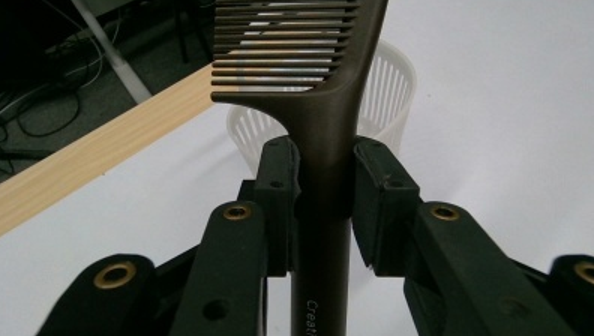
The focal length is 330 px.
The basket located at (390, 89) is how far from the camera, in cm?
26.4cm
The comb located at (323, 125) is how far from the camera, in cm?
9.5cm
Pixel (300, 51) is how far from the camera, in cm?
9.4cm
Pixel (548, 17) is how far from the camera, in cm?
38.9cm
Pixel (399, 191) is how far from the camera, in cm?
7.7cm
